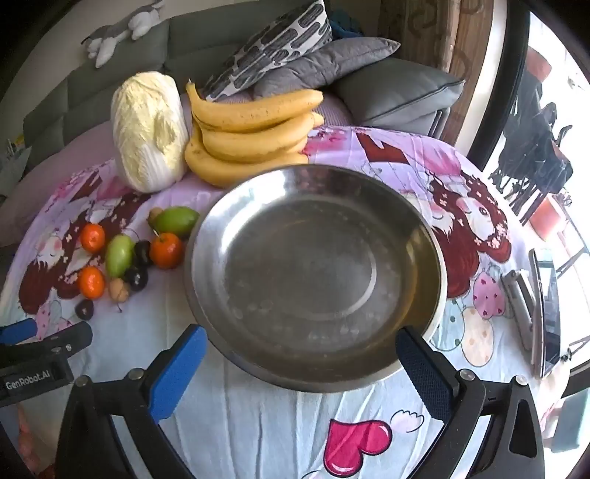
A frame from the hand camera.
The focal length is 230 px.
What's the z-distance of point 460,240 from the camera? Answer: roughly 9.4 in
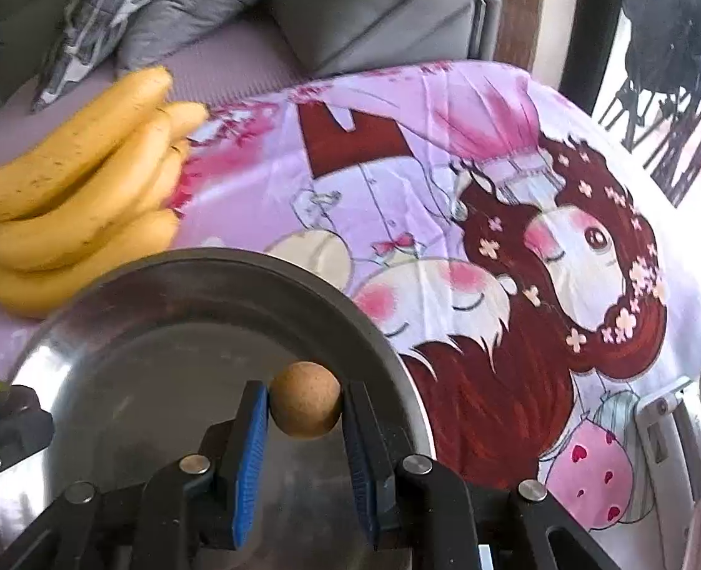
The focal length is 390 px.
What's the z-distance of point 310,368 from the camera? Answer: roughly 4.7 in
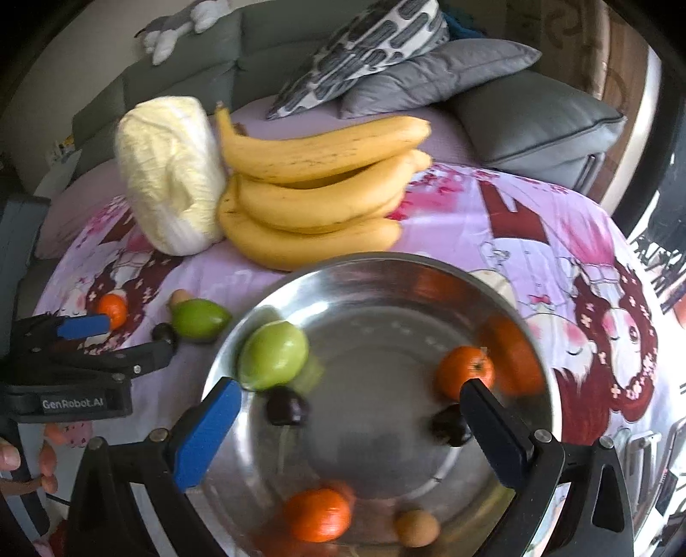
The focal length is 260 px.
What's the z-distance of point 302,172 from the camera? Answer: roughly 7.5 in
